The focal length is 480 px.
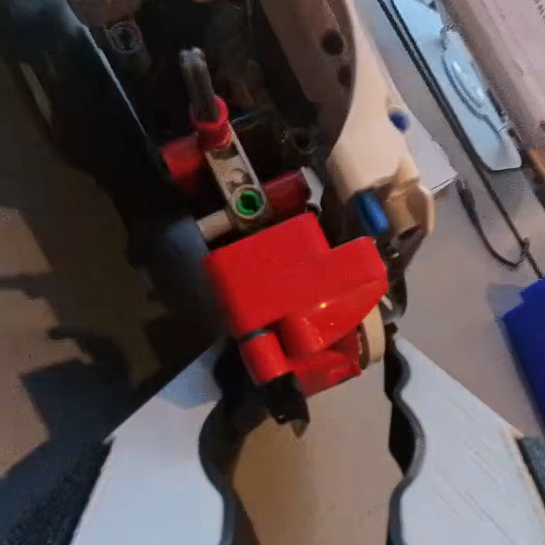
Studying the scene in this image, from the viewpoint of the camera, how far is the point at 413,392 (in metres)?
0.102

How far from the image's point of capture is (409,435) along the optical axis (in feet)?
0.303

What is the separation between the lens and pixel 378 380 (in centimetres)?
24.9

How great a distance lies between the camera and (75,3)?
0.131 metres

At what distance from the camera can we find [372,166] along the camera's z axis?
0.113m

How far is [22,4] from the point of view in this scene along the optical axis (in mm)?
237

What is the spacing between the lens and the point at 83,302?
0.175 meters
